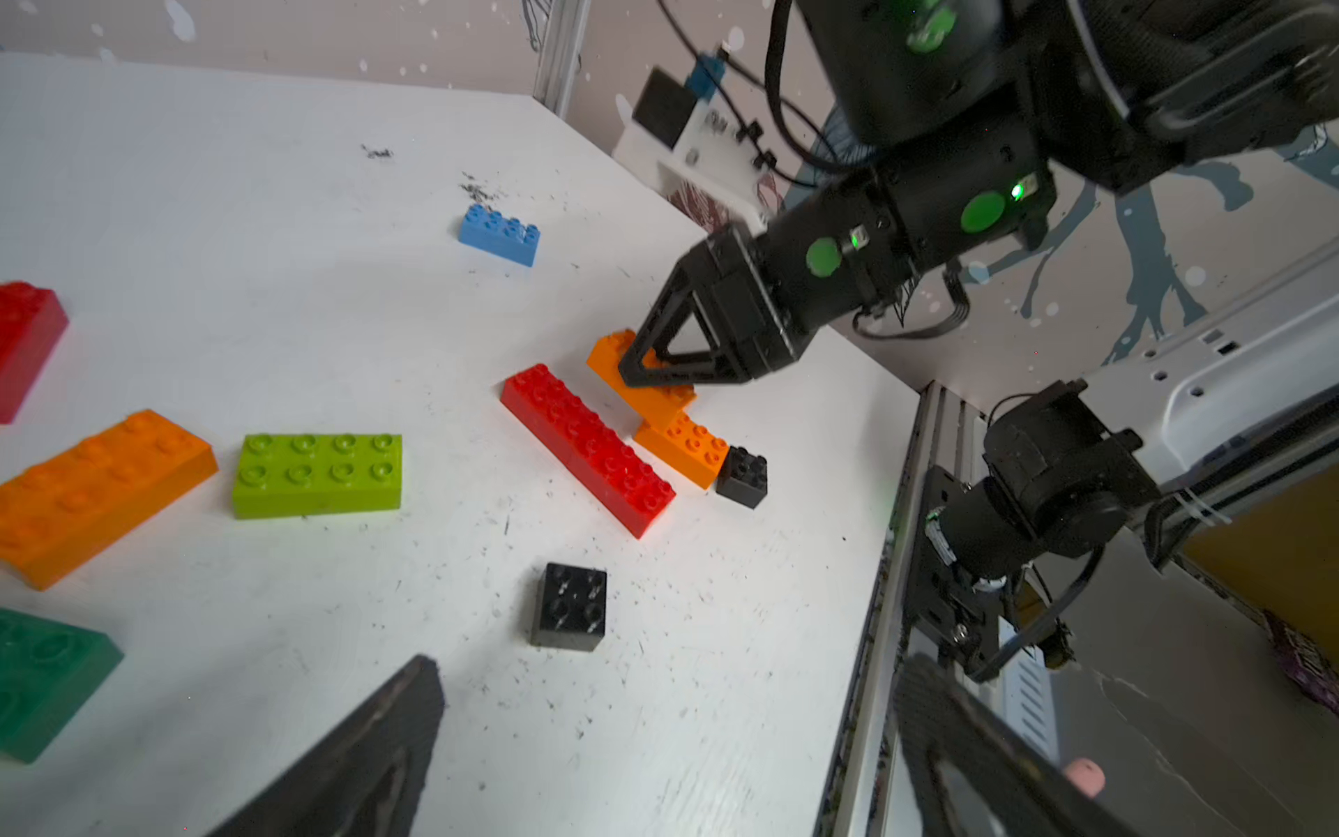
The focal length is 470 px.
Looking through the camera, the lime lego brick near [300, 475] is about 21 centimetres away.
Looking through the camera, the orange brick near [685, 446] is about 33 centimetres away.
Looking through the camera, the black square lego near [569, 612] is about 22 centimetres away.
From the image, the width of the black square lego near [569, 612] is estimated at 3 centimetres.
